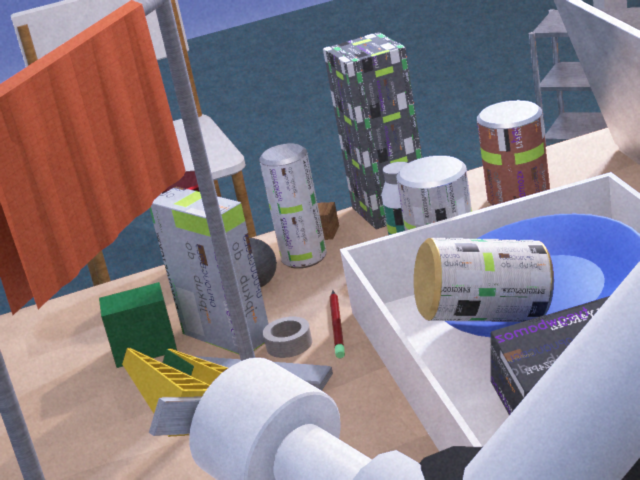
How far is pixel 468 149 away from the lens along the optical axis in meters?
3.969

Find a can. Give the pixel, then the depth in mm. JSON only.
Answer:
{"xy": [513, 151], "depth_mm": 1378}

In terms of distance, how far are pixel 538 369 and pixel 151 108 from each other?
0.380 metres

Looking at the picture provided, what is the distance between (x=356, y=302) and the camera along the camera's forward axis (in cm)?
123.4

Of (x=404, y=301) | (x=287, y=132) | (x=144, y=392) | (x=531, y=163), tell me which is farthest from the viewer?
(x=287, y=132)

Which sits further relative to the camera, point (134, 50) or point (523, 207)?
point (523, 207)

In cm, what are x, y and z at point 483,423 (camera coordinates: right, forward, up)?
(14.1, 106.2, -15.8)

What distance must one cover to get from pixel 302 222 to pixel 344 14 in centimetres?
433.3

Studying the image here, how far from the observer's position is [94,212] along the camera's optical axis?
3.043 ft

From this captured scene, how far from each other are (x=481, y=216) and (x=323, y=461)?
589mm

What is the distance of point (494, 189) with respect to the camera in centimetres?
141.3

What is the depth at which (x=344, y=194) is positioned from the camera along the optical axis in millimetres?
3829

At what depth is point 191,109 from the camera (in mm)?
1067

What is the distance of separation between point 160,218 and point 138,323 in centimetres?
11.0

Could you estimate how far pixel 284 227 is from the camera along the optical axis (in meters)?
1.360

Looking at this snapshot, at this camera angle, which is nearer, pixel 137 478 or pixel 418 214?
pixel 137 478

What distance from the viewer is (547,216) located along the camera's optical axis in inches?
48.79

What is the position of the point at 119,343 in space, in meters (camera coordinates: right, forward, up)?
(-0.204, 1.250, -0.105)
